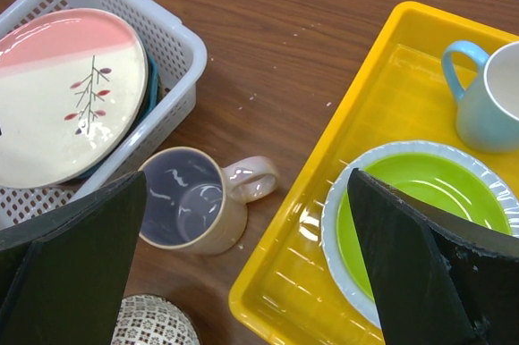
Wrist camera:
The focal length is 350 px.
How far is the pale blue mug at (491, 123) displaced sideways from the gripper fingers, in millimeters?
216 millimeters to the right or so.
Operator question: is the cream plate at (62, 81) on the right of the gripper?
No
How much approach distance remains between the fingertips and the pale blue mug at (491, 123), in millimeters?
Roughly 124 millimeters ahead of the tips.
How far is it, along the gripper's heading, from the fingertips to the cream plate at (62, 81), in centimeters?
Looks like 19.7 centimeters.
